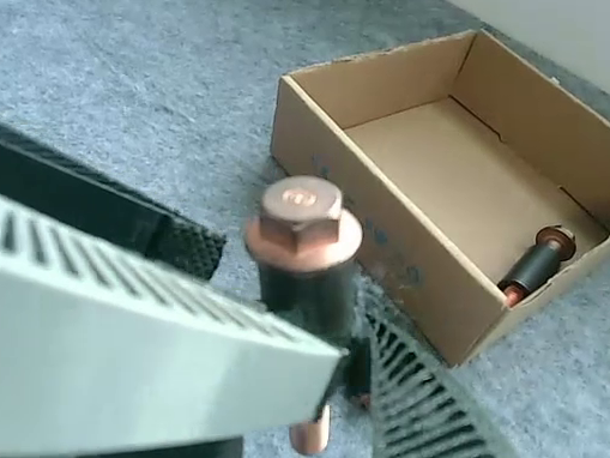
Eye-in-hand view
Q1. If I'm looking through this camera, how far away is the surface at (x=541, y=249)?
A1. 26.2 cm

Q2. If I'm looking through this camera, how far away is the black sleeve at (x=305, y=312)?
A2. 10.0 cm

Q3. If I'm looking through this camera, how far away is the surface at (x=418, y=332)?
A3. 24.0 cm

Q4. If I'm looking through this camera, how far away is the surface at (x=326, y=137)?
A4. 24.7 cm

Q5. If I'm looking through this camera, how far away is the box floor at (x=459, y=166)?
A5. 31.9 cm

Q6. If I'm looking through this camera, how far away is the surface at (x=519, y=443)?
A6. 21.3 cm

